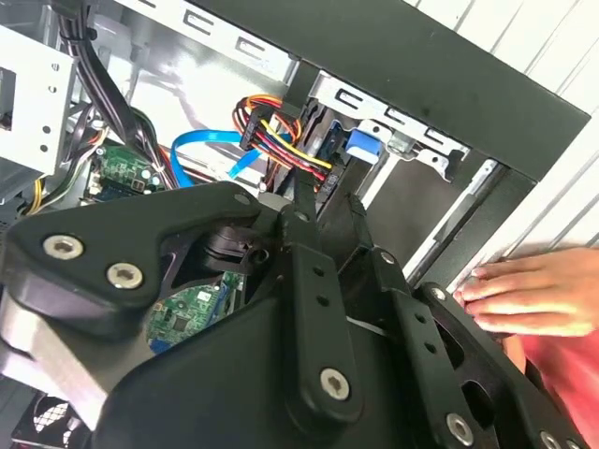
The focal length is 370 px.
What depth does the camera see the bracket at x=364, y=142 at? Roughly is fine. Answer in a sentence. It's roughly 188 millimetres from the lens.
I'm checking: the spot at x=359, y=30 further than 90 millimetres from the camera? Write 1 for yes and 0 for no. 1
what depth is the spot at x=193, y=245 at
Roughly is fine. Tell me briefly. Close to 102 millimetres.
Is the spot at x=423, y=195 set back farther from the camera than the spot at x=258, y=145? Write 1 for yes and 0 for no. 1
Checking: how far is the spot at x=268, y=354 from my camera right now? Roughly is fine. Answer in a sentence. The camera is 71 millimetres from the spot at x=268, y=354.
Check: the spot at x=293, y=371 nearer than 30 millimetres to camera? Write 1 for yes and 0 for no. 0
